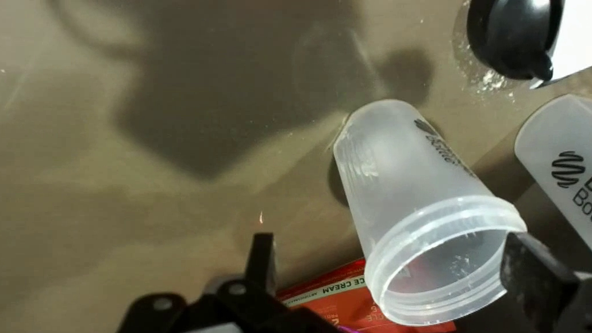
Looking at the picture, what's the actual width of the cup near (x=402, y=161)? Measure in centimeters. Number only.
7.7
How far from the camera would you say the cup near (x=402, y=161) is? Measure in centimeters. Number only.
24.6
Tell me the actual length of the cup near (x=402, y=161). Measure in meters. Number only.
0.147
